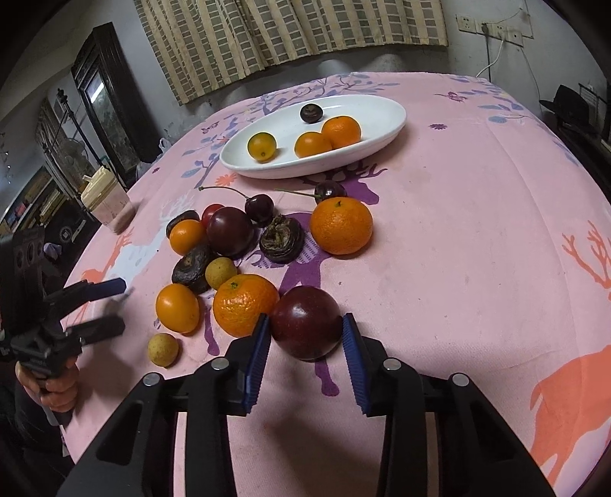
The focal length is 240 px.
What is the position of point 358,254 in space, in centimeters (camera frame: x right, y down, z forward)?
(3.6, -0.5, 16.1)

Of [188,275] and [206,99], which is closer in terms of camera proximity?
[188,275]

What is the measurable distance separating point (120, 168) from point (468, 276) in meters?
2.207

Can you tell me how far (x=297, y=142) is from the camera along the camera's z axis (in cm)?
22.9

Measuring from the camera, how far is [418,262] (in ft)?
0.463

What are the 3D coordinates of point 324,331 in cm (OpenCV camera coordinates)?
(0.9, 3.5, 11.1)

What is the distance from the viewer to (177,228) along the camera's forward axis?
0.201 metres

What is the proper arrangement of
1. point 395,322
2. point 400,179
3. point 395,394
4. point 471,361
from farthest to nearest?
point 400,179, point 395,322, point 471,361, point 395,394

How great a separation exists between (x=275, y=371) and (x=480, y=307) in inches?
4.96

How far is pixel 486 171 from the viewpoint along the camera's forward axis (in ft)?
0.549

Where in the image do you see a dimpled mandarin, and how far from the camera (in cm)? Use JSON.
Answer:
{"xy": [244, 304], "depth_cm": 12.8}

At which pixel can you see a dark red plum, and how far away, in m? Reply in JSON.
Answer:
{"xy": [306, 329], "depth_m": 0.110}

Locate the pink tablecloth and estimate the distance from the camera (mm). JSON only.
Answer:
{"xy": [458, 268], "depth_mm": 128}

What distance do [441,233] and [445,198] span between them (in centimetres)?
4.1

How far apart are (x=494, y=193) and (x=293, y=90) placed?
0.611 metres

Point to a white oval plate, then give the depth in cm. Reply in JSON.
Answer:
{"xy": [386, 119], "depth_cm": 26.5}

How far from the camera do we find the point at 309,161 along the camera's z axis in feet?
0.644

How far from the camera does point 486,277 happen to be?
0.381 ft

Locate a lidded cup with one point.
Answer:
(107, 203)

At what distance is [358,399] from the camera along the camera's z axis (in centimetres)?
7.4

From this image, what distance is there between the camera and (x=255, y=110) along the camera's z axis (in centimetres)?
49.8

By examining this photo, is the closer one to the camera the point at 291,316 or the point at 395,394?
the point at 395,394
